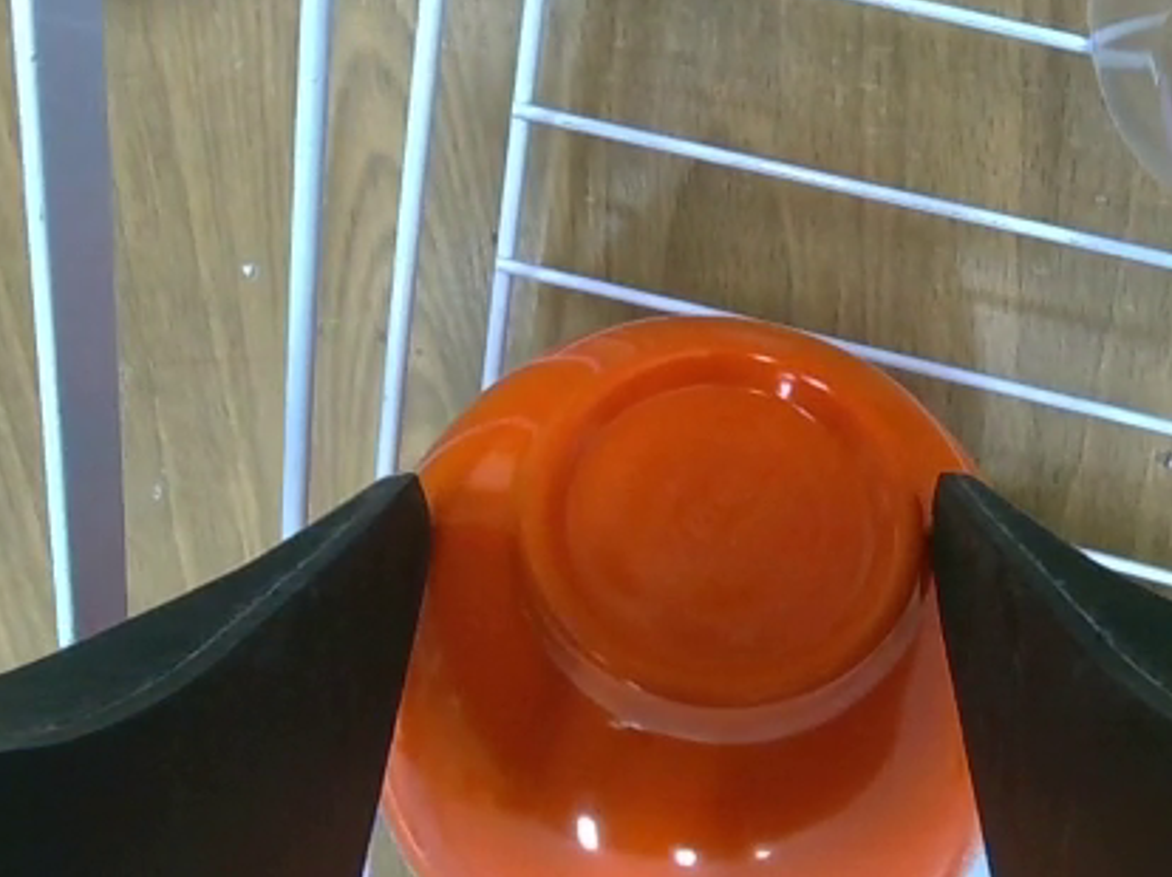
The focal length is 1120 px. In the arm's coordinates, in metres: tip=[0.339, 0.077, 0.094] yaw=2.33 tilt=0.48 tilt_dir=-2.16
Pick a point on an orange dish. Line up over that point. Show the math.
Orange dish: pixel (678, 785)
Where the gripper would land: (675, 497)
Error right in the image ≈ 0.002 m
Error up in the image ≈ -0.031 m
Image right, in the arm's axes = (cos(yaw), sin(yaw)) = (cos(2.33), sin(2.33)) = (-0.688, 0.725)
Image up, in the arm's axes = (-sin(yaw), cos(yaw)) = (-0.725, -0.688)
Move = error right * image right + error up * image up = 0.002 * (-0.688, 0.725) + (-0.031) * (-0.725, -0.688) = (0.021, 0.023) m
Goal = tip + move = (0.339, 0.077) + (0.021, 0.023) = (0.360, 0.100) m
Distance to move = sqrt(0.021^2 + 0.023^2) = 0.031 m
Lined up already (within 0.02 m)? 0.031 >= 0.02, so no
